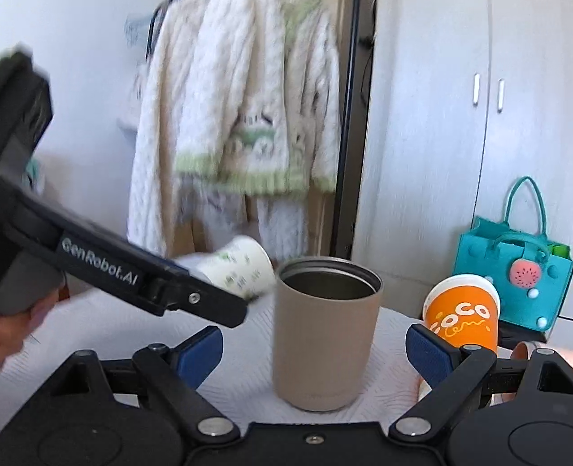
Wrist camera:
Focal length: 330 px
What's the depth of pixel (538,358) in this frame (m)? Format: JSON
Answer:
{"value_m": 0.068}
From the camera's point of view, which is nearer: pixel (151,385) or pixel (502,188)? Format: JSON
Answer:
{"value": "pixel (151,385)"}
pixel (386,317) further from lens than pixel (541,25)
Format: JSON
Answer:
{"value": false}
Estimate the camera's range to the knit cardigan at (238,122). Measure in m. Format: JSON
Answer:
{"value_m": 0.769}
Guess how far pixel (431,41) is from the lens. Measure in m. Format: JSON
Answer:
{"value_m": 0.800}
